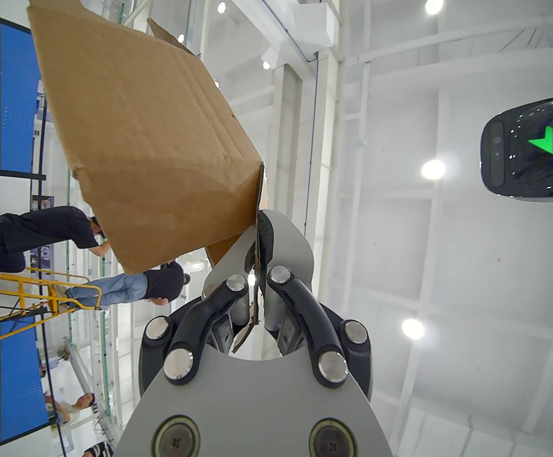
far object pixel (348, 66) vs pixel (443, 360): Pixel (348, 66)
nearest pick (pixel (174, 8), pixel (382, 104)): Pixel (382, 104)
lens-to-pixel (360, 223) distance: 9.6ft
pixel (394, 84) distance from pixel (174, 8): 15.0ft
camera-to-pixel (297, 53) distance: 8.6ft
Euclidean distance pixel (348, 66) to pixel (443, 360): 13.1ft
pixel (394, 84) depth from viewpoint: 8.2ft
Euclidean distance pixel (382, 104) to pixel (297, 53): 4.2ft
